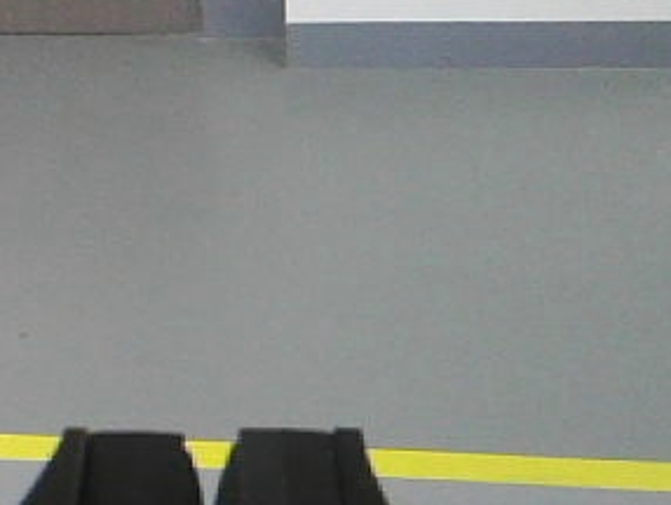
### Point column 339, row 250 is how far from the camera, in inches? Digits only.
77.4

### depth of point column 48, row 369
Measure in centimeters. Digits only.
166.9

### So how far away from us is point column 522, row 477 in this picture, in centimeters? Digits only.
147.0

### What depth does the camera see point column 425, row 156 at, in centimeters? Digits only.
227.9

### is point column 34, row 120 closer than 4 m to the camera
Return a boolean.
True

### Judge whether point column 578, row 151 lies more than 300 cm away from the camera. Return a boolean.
False

